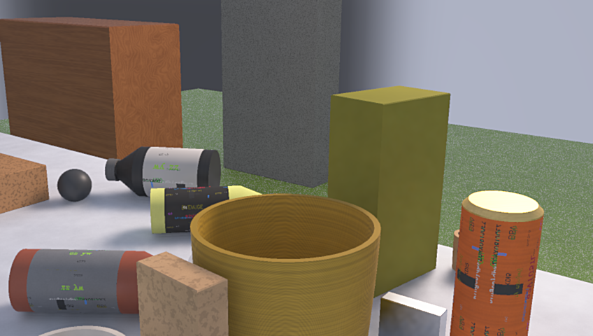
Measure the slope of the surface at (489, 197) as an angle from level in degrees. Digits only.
0
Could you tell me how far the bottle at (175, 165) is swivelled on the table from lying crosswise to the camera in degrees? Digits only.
7
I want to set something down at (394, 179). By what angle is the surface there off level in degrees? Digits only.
90
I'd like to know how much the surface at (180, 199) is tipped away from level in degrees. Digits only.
42
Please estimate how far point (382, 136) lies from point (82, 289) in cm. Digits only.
28
